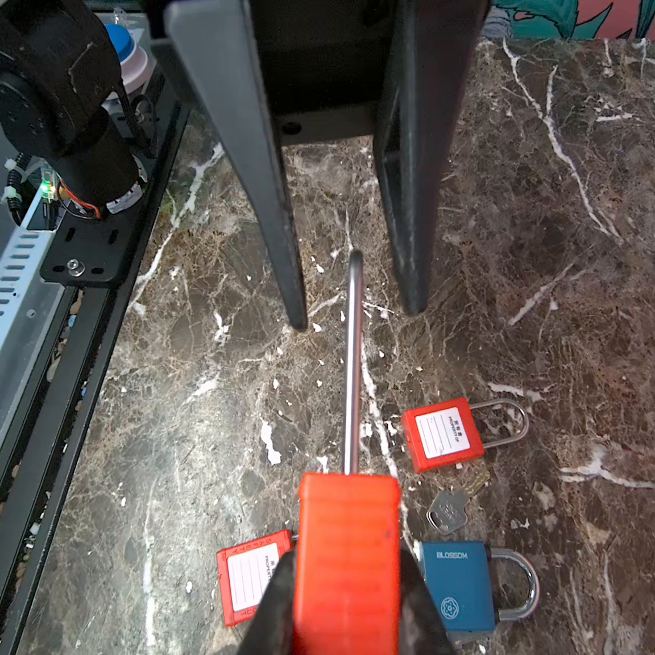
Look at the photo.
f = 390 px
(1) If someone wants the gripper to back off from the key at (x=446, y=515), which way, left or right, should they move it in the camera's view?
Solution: Left.
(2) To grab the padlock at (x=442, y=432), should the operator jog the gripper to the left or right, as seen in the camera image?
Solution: Right.
